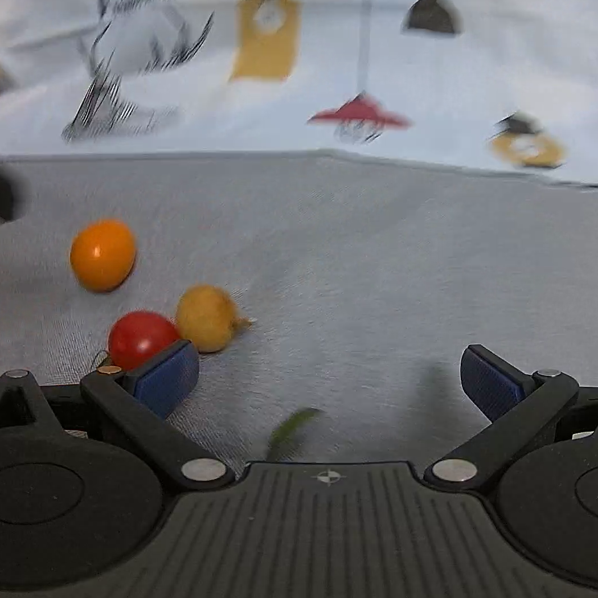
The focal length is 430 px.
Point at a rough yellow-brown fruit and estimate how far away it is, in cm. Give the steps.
Pixel: (209, 321)
Edge pixels: (184, 293), (229, 342)
Apparent size = sqrt((229 - 184)^2 + (342 - 293)^2) = 67 px
Physical size: about 2.8 cm
Depth = focal length * physical size / apparent size = 430 * 2.8 / 67 = 18.0 cm
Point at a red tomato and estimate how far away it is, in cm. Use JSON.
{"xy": [139, 334], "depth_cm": 16.1}
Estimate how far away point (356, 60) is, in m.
0.385
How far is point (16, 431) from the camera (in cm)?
5.5
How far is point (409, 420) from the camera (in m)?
0.153
